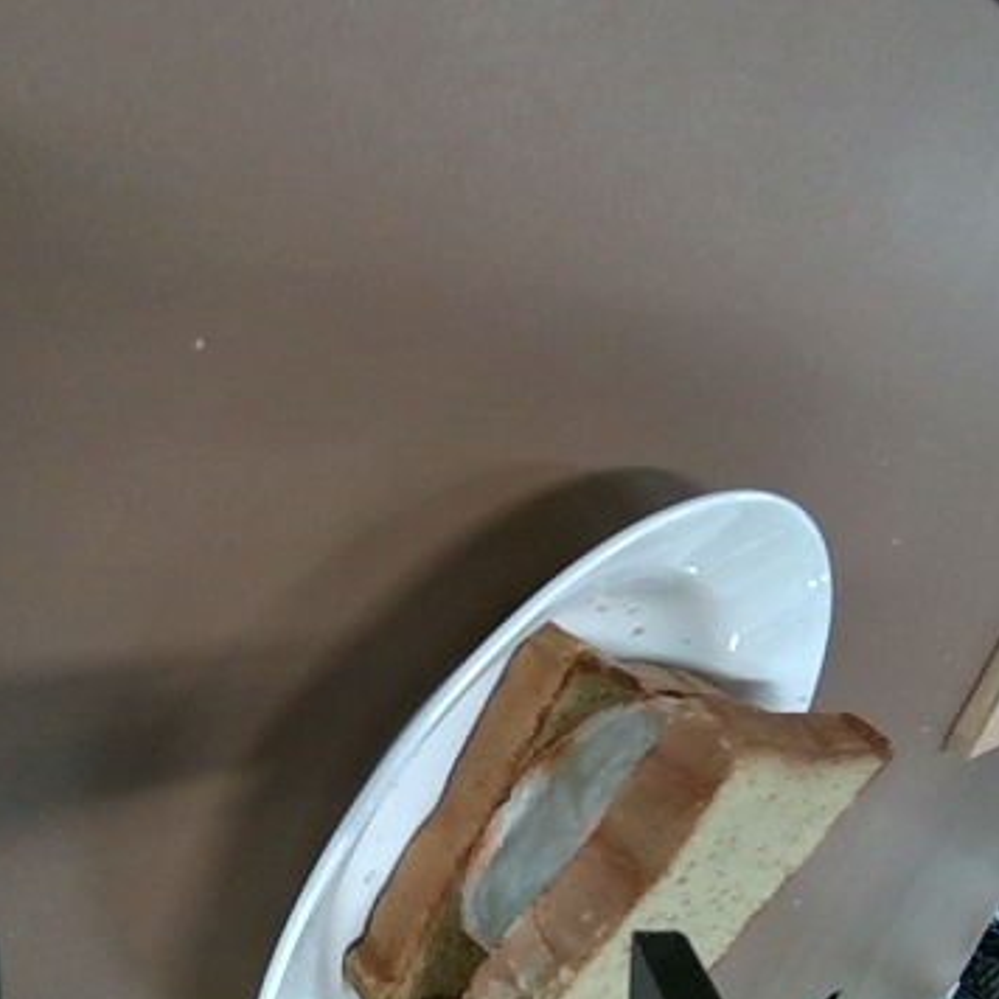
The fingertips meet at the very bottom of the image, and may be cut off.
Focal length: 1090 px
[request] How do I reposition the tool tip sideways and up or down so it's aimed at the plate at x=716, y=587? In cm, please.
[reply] right by 10.2 and up by 3.8
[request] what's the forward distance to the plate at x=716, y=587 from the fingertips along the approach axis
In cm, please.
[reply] 14.2
